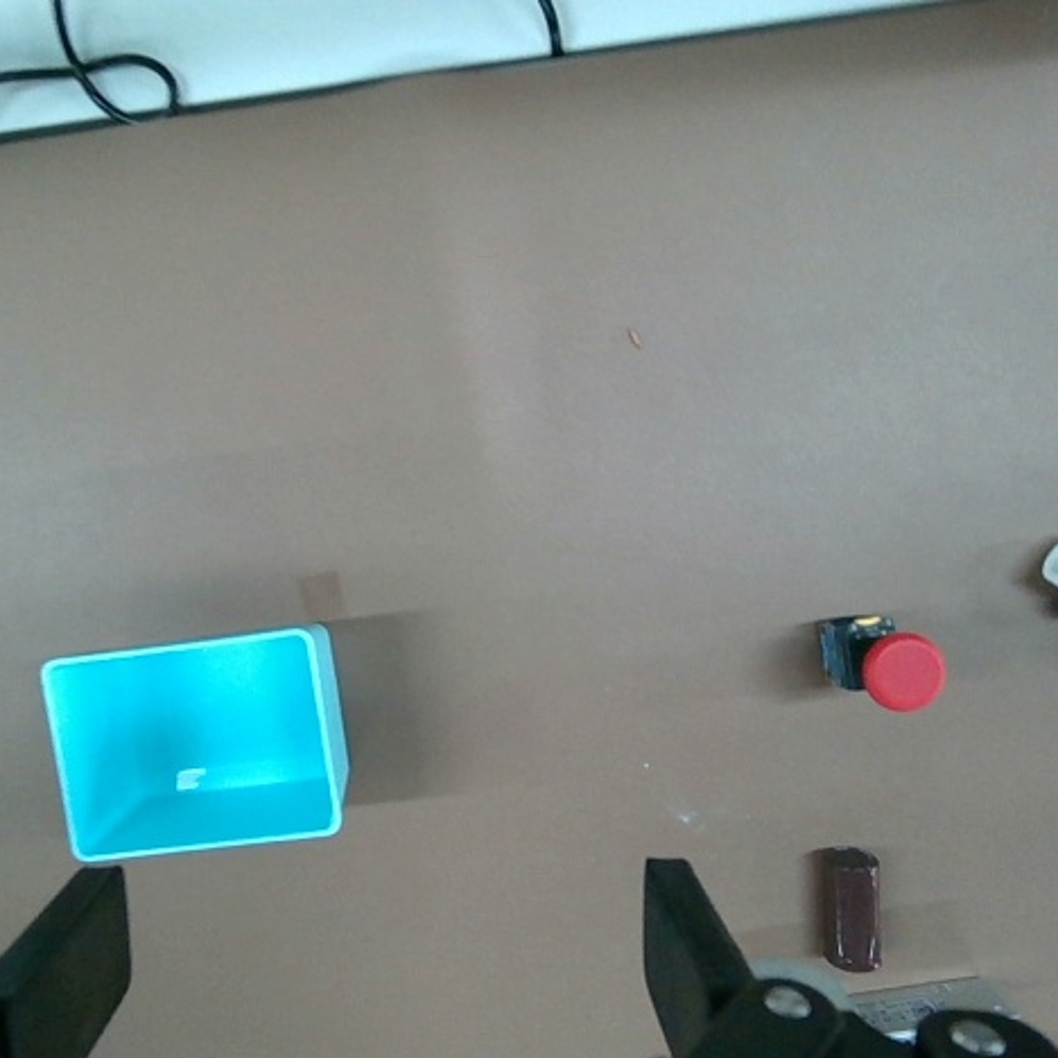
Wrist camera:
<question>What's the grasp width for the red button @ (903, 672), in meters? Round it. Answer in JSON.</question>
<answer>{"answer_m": 0.04}</answer>
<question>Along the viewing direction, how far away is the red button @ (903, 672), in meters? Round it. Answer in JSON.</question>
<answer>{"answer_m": 0.42}</answer>
